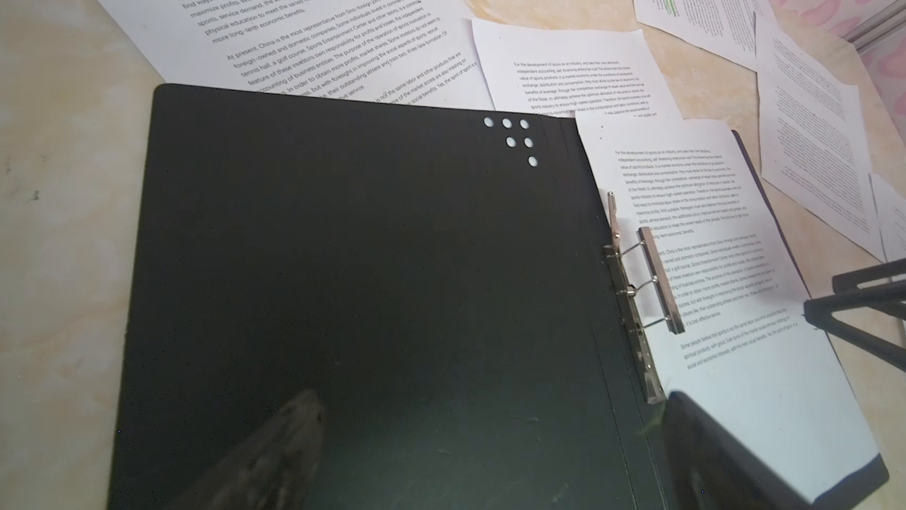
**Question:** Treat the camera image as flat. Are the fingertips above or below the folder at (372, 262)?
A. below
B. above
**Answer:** A.

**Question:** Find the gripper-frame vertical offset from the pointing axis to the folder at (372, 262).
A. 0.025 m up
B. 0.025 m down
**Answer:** B.

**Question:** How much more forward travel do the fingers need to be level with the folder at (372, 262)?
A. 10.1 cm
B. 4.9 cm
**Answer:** A.

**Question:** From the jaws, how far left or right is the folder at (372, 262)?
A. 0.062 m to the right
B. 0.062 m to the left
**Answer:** B.

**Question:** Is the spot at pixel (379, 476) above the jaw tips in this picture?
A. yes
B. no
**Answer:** B.

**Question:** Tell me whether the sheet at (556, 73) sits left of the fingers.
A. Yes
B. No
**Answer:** B.

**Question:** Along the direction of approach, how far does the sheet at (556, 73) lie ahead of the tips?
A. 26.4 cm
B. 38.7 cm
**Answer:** A.

